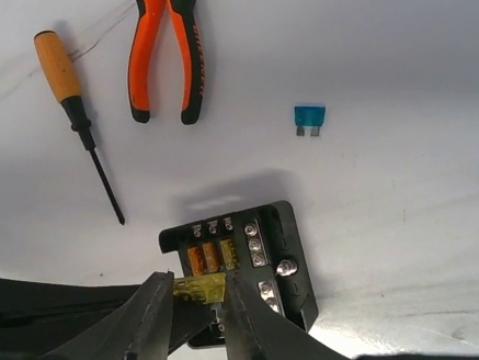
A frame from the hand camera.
How far is the orange-handled screwdriver near column 57, row 66 laterally from where the fingertips are? No need to be exact. Write numbers in words. left by eleven centimetres
Is the TCP nearer the blue fuse near column 308, row 115 or the yellow fuse near column 226, row 245? the yellow fuse
What is the remaining forward travel for the fingers to reach the orange-handled screwdriver near column 57, row 66? No need to be exact. Write numbers in words. twenty-two centimetres
